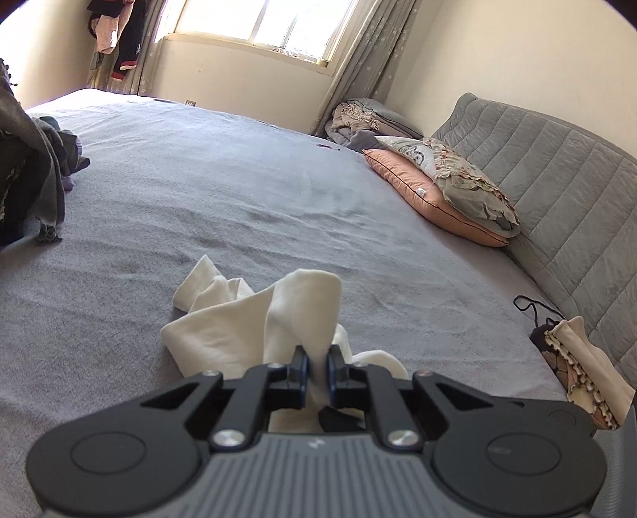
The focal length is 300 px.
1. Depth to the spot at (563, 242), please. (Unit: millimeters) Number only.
732
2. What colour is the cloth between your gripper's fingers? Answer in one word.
White
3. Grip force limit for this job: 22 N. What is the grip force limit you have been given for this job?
22 N
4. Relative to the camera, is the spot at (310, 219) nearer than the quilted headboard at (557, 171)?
yes
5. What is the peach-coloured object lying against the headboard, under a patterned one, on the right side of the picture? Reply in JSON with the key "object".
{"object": "pillow"}
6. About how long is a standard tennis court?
A standard tennis court is about 23.8 metres long.
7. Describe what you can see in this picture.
A black gripper holds a piece of white cloth over a bed with a grey cover, with pillows by a quilted headboard, some clothes around and a bright window behind.
